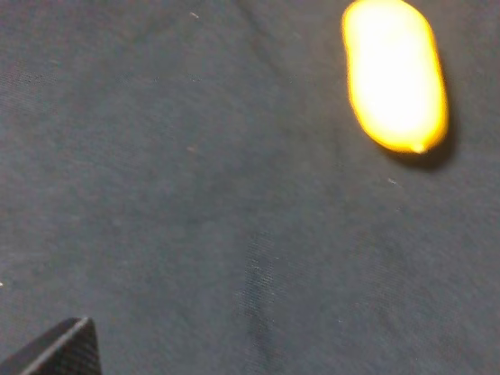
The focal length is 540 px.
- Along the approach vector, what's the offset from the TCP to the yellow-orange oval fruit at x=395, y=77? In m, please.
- 0.257 m.
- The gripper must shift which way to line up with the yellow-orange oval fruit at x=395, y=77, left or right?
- Right.
